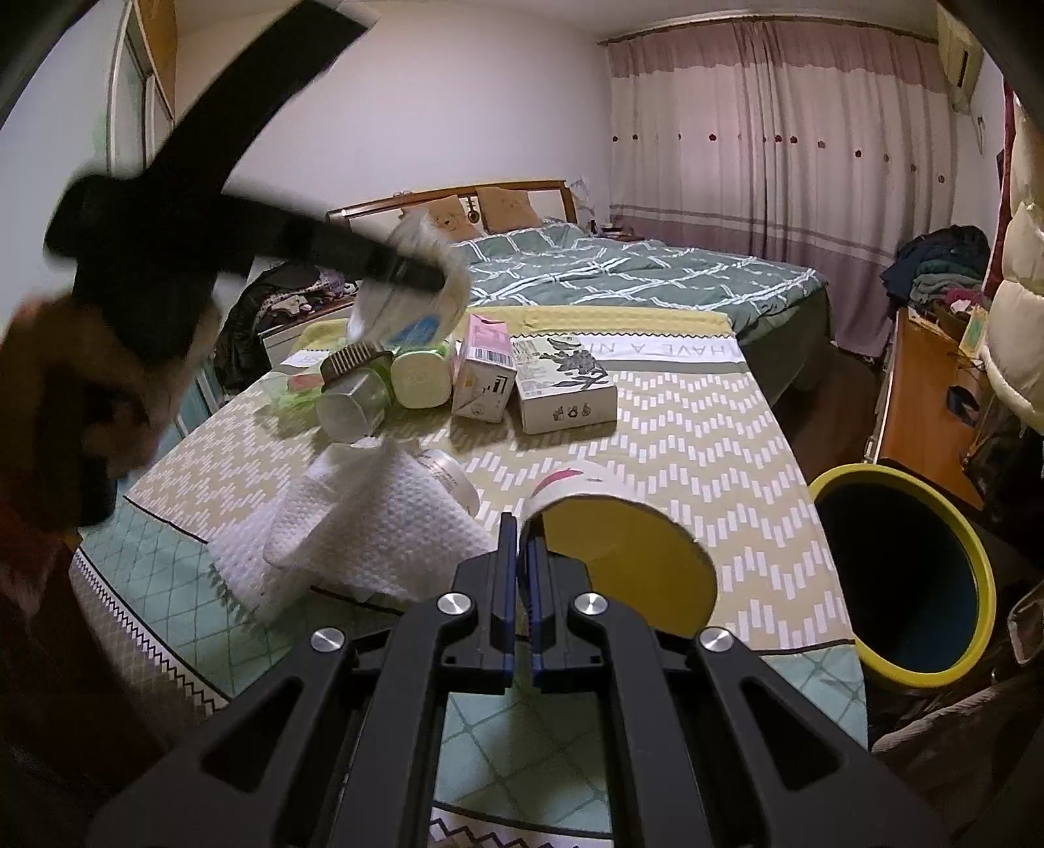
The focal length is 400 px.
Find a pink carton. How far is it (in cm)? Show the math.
Pixel: (483, 369)
Opposite edges: (455, 362), (514, 376)
Apparent size = √((514 - 455)² + (376 - 362)²) = 61 px
Physical size ≈ 4.6 cm
Distance = focal length × physical size / apparent size = 400 × 4.6 / 61 = 30.2 cm
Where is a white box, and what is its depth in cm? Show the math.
Pixel: (563, 387)
Opposite edges: (516, 387), (607, 372)
Apparent size = √((607 - 516)² + (387 - 372)²) = 92 px
Physical size ≈ 7.2 cm
Distance = focal length × physical size / apparent size = 400 × 7.2 / 92 = 31.3 cm
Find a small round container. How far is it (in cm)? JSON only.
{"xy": [353, 404], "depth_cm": 29.2}
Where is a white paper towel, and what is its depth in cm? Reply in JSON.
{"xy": [364, 522], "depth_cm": 17.2}
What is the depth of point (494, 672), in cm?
6.7
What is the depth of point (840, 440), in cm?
139.5
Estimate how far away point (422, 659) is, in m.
0.06
